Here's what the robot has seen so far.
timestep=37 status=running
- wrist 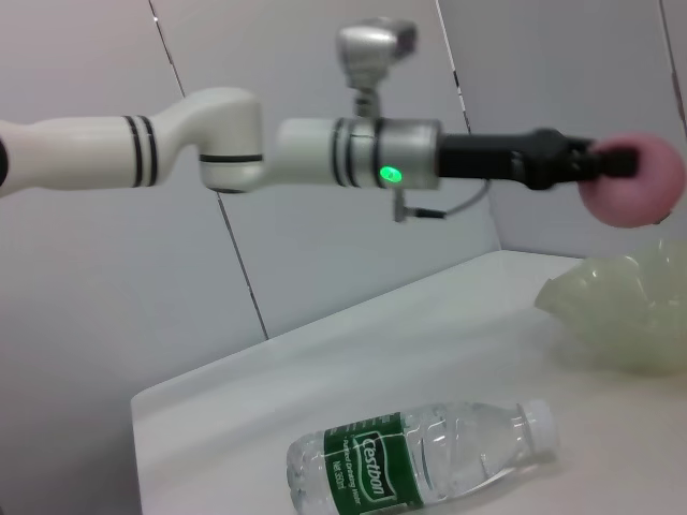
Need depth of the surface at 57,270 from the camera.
884 millimetres

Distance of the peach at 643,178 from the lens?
491 millimetres

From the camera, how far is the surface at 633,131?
711 millimetres

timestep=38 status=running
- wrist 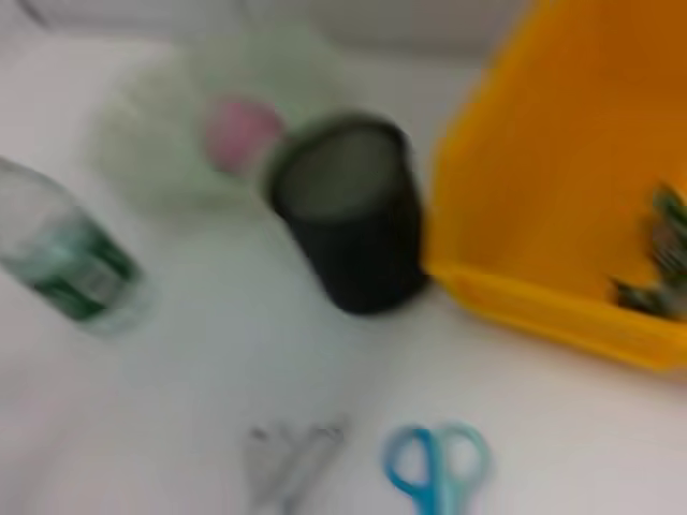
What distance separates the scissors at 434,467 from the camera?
334 millimetres

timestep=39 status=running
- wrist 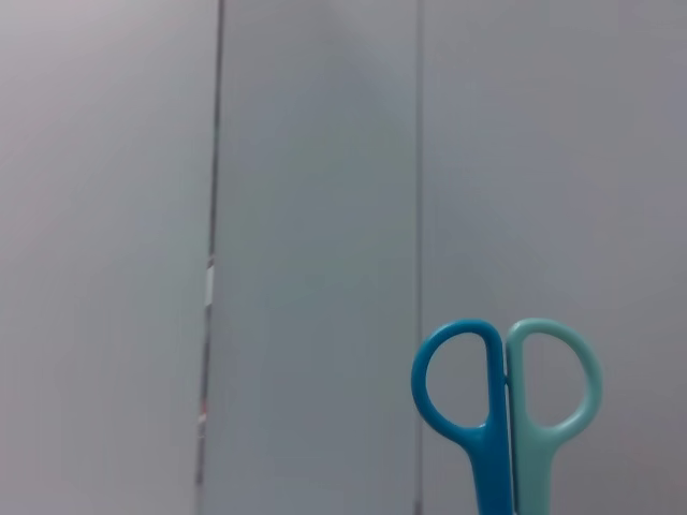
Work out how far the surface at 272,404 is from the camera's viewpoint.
665 millimetres

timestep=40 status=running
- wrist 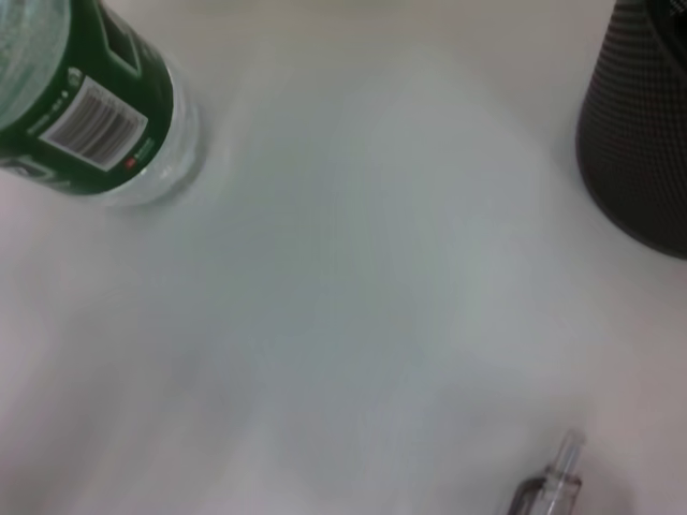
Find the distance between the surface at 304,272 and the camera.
225 millimetres

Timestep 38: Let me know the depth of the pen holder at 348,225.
336 millimetres

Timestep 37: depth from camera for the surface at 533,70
830 millimetres

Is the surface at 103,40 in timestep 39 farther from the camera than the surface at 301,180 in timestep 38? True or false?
True

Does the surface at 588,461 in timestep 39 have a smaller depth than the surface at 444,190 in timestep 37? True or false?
True

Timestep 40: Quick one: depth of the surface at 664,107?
129 millimetres

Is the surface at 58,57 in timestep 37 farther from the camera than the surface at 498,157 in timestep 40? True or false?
True

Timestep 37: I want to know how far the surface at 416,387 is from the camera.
623 millimetres

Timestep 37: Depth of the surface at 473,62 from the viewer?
948 millimetres

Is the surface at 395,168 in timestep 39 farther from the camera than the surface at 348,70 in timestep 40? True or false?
True

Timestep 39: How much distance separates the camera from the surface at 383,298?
583 millimetres

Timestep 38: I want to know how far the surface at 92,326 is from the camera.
445 millimetres

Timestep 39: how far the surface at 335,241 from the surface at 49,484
403 millimetres

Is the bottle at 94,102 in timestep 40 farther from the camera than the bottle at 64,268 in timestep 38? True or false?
False

